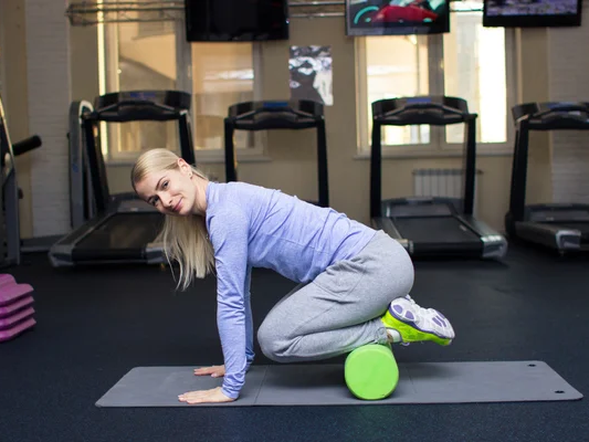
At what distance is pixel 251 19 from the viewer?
650 centimetres

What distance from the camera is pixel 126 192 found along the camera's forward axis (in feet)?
20.5

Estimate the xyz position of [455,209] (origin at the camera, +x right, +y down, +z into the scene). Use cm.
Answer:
(145, -10, 605)

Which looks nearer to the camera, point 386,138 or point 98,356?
point 98,356

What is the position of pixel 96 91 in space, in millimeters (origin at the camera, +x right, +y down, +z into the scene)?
(-2006, -1317, 6851)

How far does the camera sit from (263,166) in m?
6.86

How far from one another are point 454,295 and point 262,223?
2062 millimetres

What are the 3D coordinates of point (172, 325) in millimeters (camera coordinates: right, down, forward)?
(-563, 484, 3128)

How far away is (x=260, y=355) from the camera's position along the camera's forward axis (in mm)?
2536

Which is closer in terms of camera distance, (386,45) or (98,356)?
(98,356)

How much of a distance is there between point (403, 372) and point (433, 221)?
3.78 m

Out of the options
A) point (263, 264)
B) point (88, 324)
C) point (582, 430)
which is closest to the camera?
point (582, 430)

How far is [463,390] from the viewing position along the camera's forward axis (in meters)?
1.96

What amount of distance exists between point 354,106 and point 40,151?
3213 millimetres

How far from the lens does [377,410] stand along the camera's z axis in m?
1.83

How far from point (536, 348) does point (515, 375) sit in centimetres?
46

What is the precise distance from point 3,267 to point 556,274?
4059mm

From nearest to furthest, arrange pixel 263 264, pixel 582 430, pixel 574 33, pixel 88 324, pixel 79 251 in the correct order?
1. pixel 582 430
2. pixel 263 264
3. pixel 88 324
4. pixel 79 251
5. pixel 574 33

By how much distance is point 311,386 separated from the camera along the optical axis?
81.1 inches

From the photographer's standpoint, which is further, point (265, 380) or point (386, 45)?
point (386, 45)

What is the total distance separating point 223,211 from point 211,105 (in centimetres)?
538

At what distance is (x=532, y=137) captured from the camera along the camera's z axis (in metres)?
6.86

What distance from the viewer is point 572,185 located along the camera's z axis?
6.74 meters
